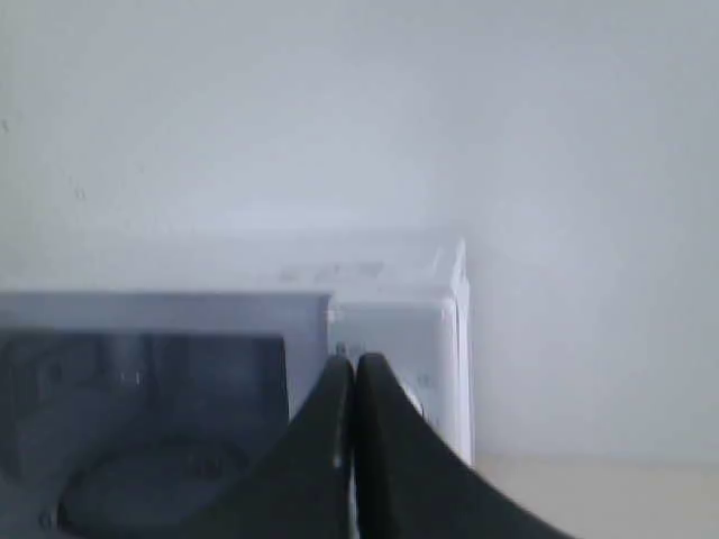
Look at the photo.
**Is the spot at pixel (466, 422) further away from the camera than the spot at pixel (685, 115)? Write 1 for yes and 0 for no.**
0

**Distance of the spot at pixel (337, 120) from the lens in centimeters?**
64.4 cm

**Could you estimate how far the spot at pixel (716, 361) is from the camera in centimeters?**
60.6 cm

**What is the Euclidean distance between the spot at pixel (685, 115) and the spot at pixel (479, 133) in centimeters?**
20.5 cm

**what depth is the spot at pixel (533, 393) at
Use centimeters.**
65.1 cm

